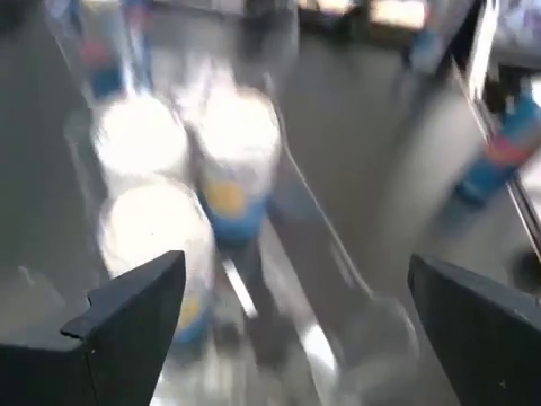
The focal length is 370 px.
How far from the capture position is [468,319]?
0.080m

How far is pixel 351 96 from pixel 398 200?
0.636 ft

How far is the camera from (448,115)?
54.2 cm

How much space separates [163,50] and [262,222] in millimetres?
336

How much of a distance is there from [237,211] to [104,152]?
0.384ft

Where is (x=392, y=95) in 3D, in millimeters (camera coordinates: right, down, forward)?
(185, -163, 554)

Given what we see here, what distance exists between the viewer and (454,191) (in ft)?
1.459

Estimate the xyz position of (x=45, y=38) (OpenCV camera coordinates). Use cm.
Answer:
(-31.8, -23.1, 50.8)

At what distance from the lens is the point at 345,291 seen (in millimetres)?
336

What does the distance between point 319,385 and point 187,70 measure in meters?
0.432

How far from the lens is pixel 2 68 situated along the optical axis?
456 millimetres

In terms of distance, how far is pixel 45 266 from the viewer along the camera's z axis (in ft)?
1.016

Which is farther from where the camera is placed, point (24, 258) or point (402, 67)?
point (402, 67)

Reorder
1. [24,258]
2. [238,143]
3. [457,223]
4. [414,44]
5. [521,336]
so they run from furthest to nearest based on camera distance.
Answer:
[414,44], [457,223], [24,258], [238,143], [521,336]

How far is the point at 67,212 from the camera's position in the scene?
34.5 centimetres

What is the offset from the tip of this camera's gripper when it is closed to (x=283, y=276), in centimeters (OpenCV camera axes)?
(0.3, 4.7, 22.3)

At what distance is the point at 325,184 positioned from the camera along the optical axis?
0.417m

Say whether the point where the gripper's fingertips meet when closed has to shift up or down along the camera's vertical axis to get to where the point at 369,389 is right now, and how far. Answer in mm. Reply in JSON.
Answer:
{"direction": "down", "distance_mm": 126}

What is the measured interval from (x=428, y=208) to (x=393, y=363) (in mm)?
192

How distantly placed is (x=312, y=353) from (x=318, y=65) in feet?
1.440

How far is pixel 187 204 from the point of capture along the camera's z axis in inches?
8.21

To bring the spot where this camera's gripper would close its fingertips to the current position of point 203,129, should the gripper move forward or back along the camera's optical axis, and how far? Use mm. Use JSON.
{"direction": "forward", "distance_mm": 153}

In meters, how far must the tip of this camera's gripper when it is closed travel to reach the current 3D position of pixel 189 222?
0.105

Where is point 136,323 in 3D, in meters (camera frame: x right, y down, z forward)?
(-0.028, 0.025, 0.075)

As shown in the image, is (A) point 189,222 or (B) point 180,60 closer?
(A) point 189,222

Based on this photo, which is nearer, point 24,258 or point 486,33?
point 24,258

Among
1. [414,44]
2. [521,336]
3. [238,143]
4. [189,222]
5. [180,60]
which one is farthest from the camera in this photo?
[414,44]
